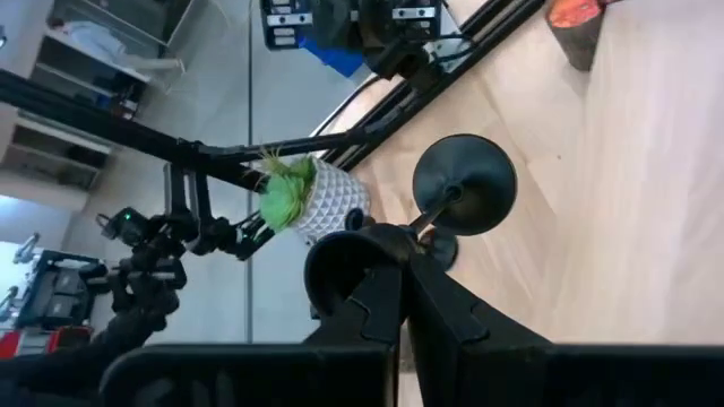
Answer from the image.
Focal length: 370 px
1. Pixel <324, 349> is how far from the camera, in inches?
1.4
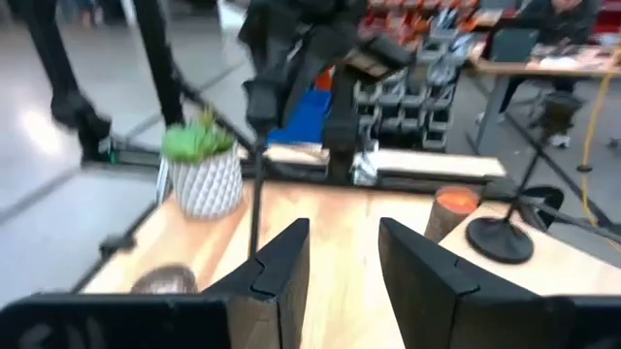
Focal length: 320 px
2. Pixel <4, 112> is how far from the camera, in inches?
129.5
